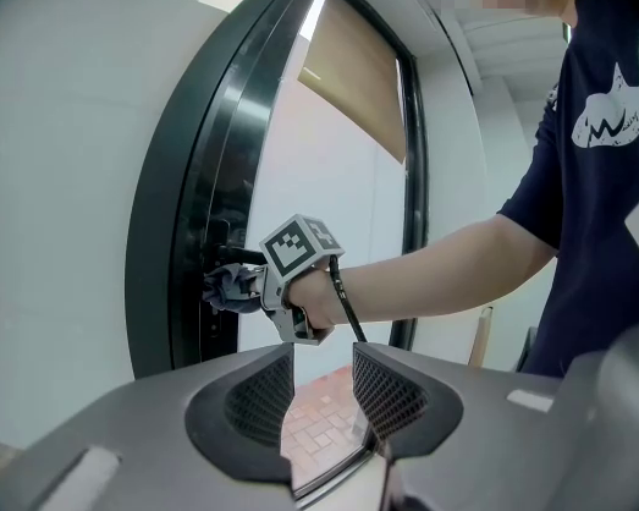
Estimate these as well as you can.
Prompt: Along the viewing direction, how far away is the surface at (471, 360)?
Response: 61.0 cm

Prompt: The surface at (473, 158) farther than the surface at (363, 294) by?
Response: 46.9 cm

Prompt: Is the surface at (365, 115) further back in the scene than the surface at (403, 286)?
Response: Yes

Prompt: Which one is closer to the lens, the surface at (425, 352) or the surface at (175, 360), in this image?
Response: The surface at (175, 360)

